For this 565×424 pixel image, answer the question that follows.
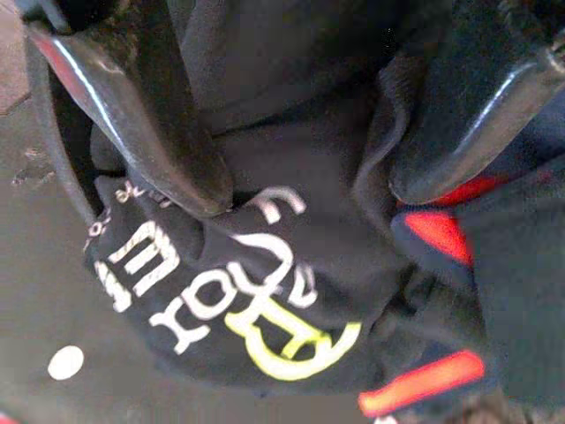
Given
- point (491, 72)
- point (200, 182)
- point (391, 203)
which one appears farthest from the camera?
point (391, 203)

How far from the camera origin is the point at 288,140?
0.111 meters

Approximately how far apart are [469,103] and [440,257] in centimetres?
5.7

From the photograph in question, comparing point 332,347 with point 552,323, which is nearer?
point 552,323

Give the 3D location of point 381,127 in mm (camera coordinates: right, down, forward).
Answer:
(27, -24, 94)

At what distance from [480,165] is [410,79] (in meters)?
0.029

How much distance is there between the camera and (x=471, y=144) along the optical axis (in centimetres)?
6.8

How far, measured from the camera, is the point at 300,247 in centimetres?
11.7

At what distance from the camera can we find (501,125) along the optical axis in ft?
0.209

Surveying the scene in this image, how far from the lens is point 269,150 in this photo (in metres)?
0.111

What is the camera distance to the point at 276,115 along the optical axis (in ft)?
0.352

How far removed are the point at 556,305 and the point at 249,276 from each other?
0.092 m

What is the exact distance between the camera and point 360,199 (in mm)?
109

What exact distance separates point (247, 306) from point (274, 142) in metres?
0.063

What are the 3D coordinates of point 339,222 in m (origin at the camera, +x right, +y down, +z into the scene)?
(0.019, 0.002, 0.116)

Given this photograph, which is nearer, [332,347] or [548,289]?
[548,289]

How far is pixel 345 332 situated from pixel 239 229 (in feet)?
0.203

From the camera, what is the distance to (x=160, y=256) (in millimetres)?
136

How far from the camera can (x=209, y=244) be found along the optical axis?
0.126m

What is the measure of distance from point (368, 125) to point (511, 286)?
6.1 centimetres

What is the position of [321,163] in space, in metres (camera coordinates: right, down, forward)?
(0.012, -0.017, 0.112)

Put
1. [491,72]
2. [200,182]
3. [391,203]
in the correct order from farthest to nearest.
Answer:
[391,203] > [200,182] > [491,72]

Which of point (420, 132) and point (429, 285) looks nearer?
point (420, 132)
